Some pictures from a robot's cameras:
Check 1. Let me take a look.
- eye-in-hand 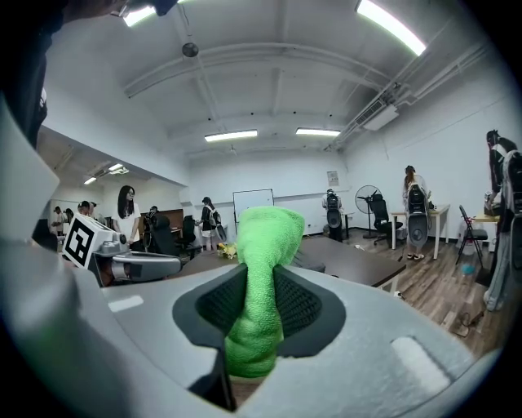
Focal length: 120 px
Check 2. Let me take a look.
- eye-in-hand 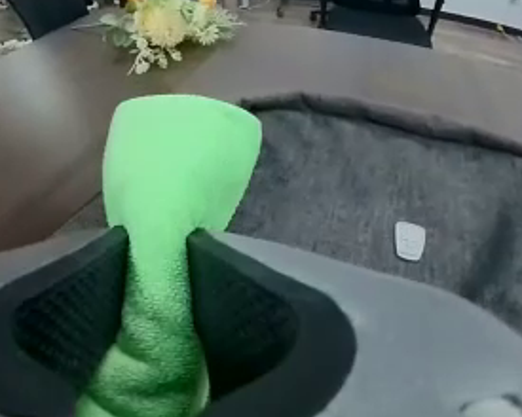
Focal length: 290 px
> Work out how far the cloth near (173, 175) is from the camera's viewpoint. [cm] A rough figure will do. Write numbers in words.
Ten centimetres.
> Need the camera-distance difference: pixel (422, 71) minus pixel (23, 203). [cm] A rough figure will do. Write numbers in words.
Seventeen centimetres.
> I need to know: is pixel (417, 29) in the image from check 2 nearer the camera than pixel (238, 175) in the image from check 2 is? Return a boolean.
False
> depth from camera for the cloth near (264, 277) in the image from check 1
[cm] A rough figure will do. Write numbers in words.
Nine centimetres.
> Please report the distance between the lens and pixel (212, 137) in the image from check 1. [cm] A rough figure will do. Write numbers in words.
Two hundred forty-one centimetres.
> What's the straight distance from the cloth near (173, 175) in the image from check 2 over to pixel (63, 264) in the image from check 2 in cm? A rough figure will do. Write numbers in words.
Five centimetres.
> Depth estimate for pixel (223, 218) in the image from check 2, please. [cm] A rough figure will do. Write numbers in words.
Twelve centimetres.
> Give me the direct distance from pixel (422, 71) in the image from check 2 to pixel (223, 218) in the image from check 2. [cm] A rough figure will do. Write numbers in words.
Thirty-eight centimetres.
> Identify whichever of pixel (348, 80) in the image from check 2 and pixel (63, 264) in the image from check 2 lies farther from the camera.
Pixel (348, 80) in the image from check 2.
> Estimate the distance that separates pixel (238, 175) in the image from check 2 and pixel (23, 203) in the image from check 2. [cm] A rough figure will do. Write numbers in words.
Nineteen centimetres.
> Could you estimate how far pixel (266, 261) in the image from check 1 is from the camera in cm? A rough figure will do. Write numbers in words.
Ten centimetres.
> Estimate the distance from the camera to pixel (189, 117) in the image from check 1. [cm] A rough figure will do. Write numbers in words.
Two hundred twenty-nine centimetres.
